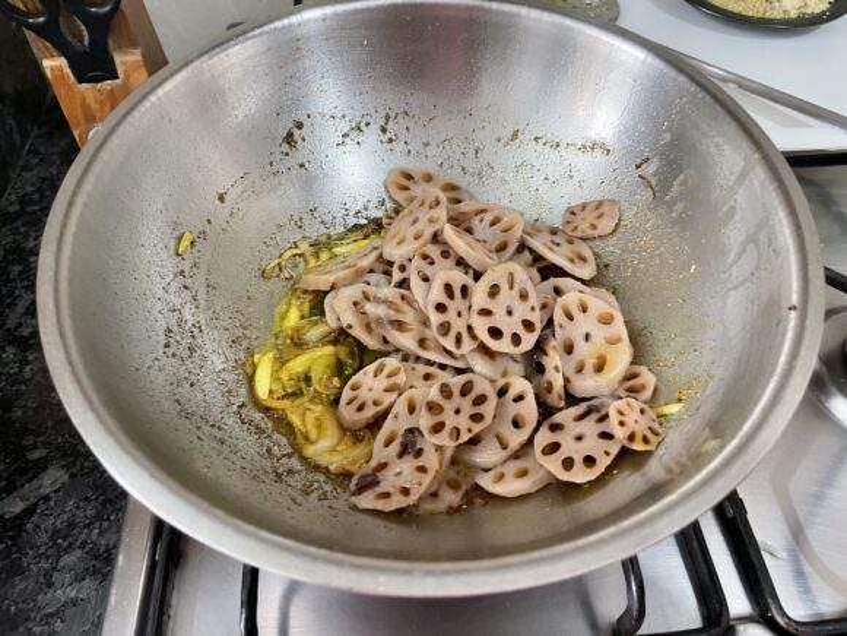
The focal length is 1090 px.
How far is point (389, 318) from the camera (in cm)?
60.9
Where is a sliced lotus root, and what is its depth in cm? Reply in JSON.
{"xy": [397, 461], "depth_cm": 55.2}
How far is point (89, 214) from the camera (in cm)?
56.0
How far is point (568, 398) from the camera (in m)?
0.59
